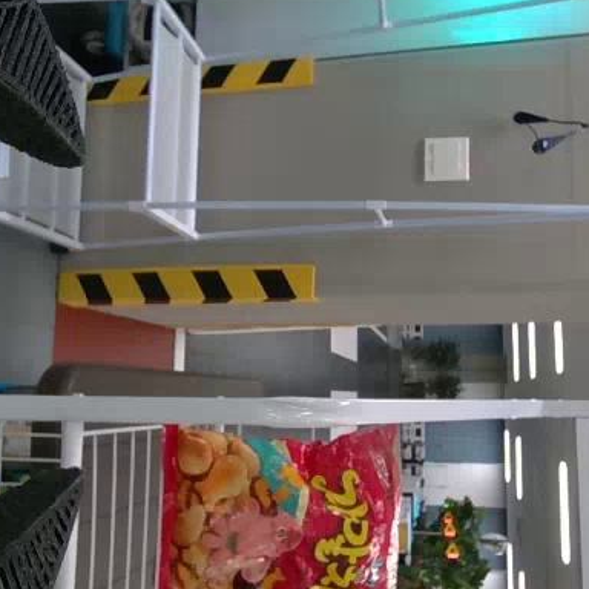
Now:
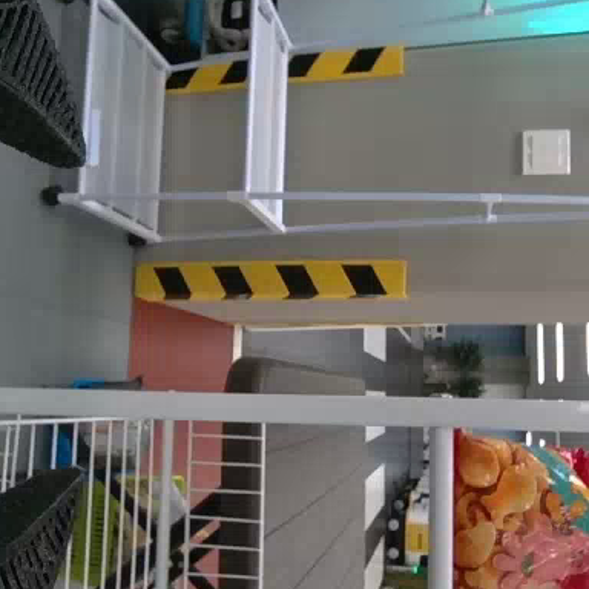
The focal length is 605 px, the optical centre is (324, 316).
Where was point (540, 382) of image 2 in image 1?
[516, 380]
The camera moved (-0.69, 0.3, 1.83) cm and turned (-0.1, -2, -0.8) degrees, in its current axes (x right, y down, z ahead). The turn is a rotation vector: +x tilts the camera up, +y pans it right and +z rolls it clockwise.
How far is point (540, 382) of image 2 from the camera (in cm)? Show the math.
Same point in image 1: (516, 380)
Lens distortion: small
Without the rotation = (516, 380) rotated by (0.1, 2, 0.8) degrees = (539, 383)
Parallax in x = 539 - 540 = -1 px, too small to triangulate
Depth ≈ 801.5 cm
